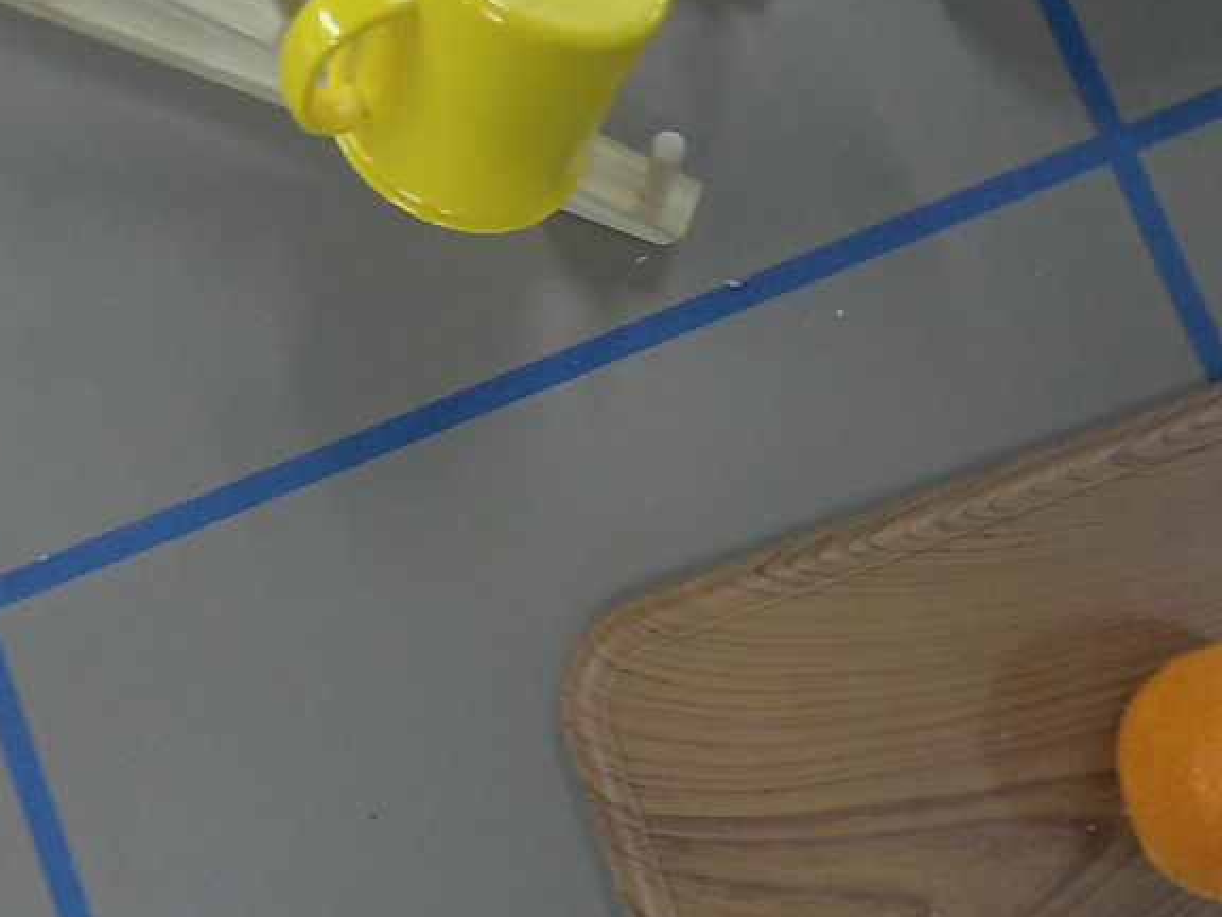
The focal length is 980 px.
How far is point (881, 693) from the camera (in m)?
0.300
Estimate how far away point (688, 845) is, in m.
0.297
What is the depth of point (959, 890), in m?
0.296
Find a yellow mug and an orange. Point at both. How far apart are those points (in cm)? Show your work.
Yellow mug: at (461, 66), depth ≈ 22.3 cm
Orange: at (1172, 720), depth ≈ 27.5 cm
Difference across the image ≈ 25.4 cm
Depth difference = 27.5 - 22.3 = 5.2 cm
Distance = √(difference across the image² + depth difference²) = √(25.4² + 5.2²) = 25.9 cm
